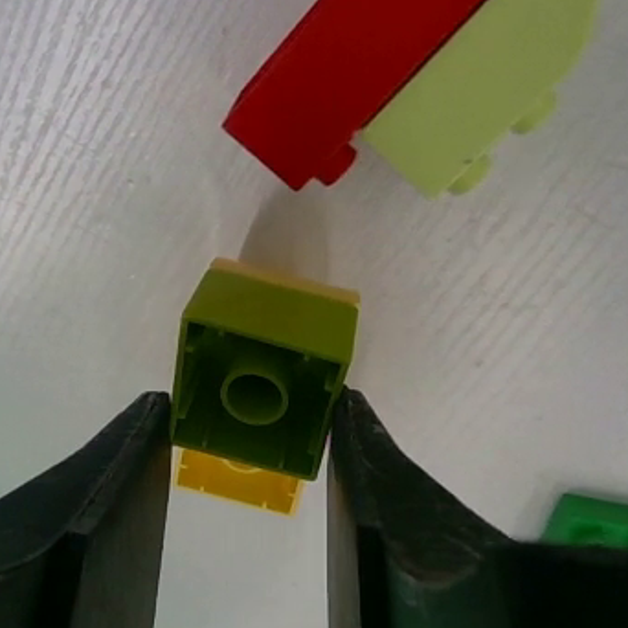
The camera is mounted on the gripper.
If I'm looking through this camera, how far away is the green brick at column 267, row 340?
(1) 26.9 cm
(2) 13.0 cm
(2) 13.0 cm

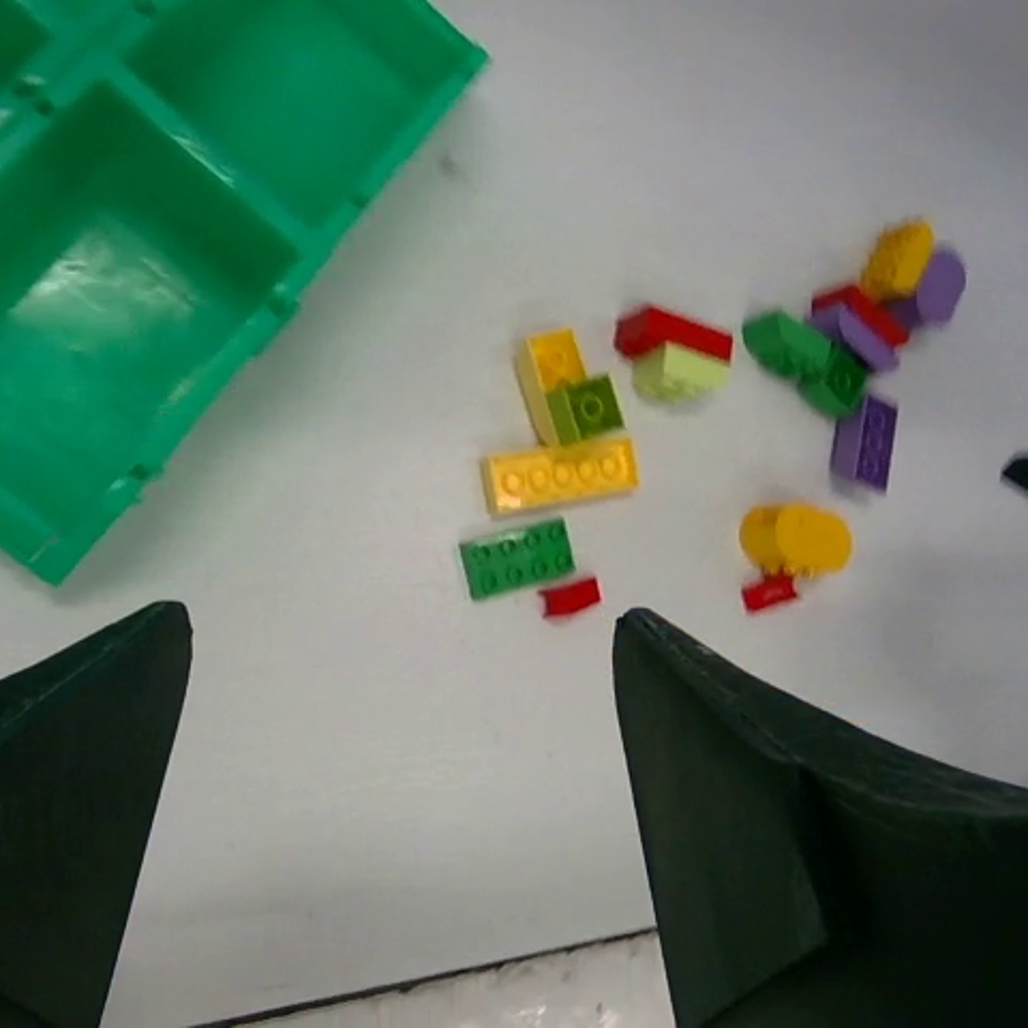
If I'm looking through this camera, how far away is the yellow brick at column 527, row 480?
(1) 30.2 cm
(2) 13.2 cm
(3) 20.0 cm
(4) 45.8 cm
(4) 45.8 cm

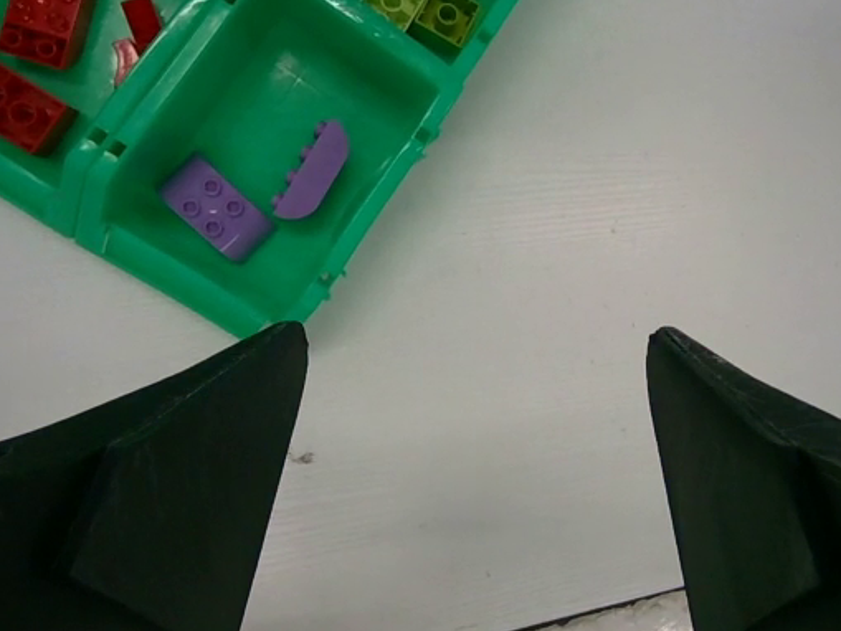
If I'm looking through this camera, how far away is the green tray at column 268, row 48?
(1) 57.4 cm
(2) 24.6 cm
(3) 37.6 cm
(3) 37.6 cm

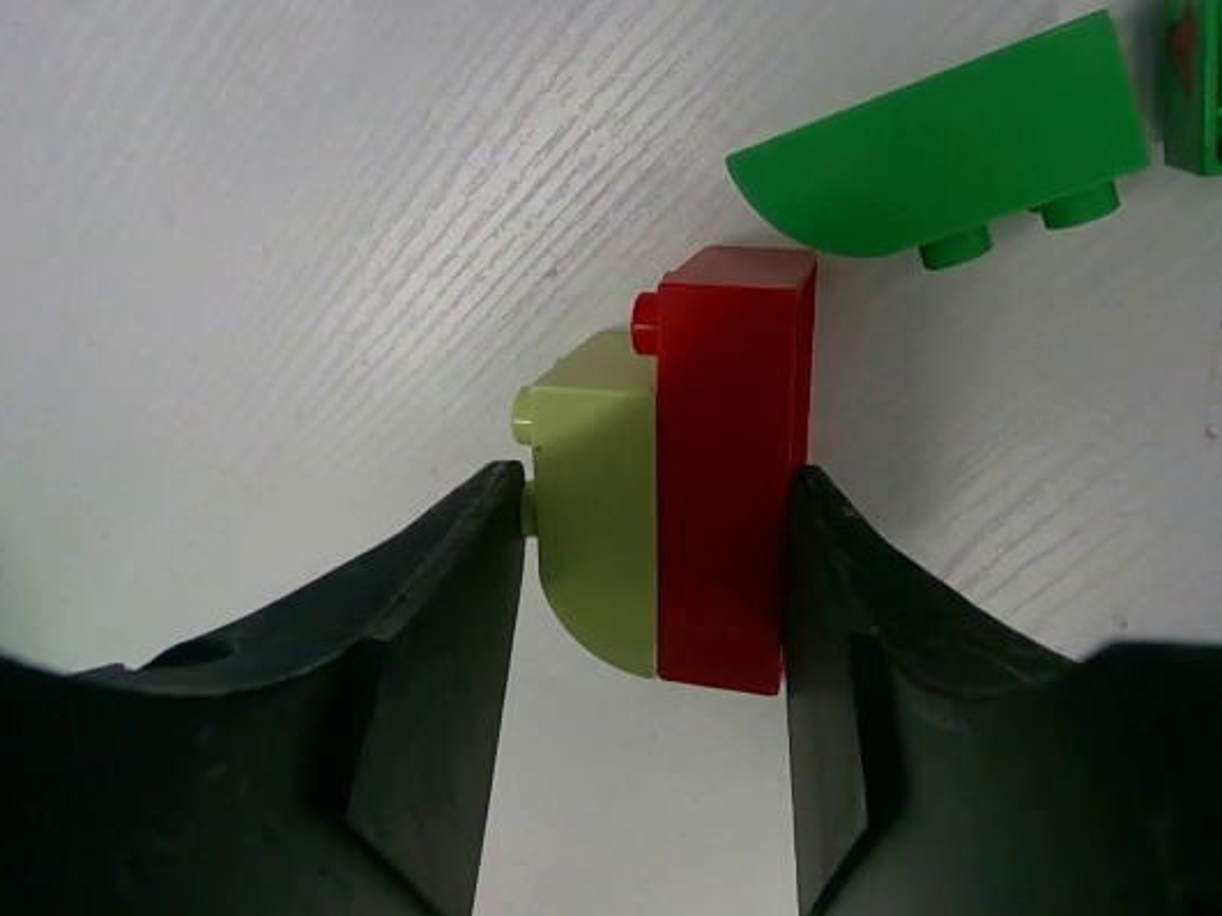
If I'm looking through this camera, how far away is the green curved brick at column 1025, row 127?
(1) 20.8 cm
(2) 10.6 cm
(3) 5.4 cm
(2) 10.6 cm

